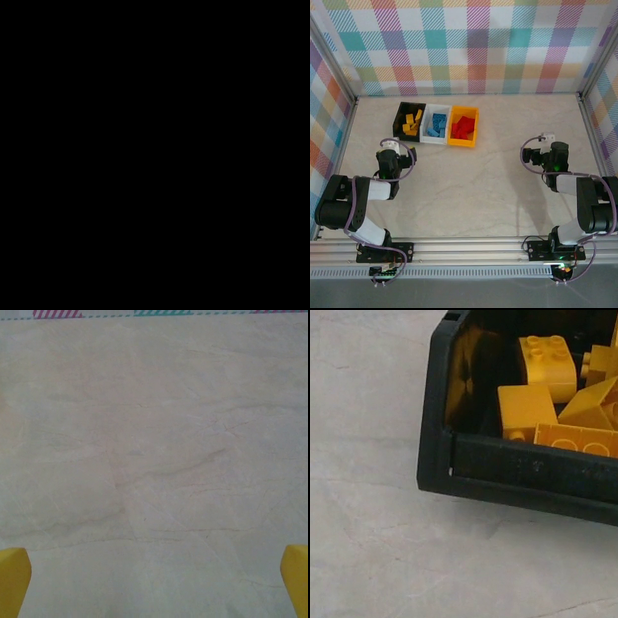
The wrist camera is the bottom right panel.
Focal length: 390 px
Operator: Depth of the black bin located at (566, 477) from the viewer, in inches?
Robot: Approx. 6.4 in.
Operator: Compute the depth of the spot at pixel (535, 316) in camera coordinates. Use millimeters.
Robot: Approx. 282 mm.
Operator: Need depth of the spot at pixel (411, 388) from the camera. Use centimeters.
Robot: Approx. 27.4 cm.
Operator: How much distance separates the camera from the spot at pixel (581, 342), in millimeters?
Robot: Approx. 286 mm.
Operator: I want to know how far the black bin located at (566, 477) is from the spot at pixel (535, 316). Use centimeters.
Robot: Approx. 16.4 cm.
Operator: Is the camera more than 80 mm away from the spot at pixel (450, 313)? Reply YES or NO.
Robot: YES.
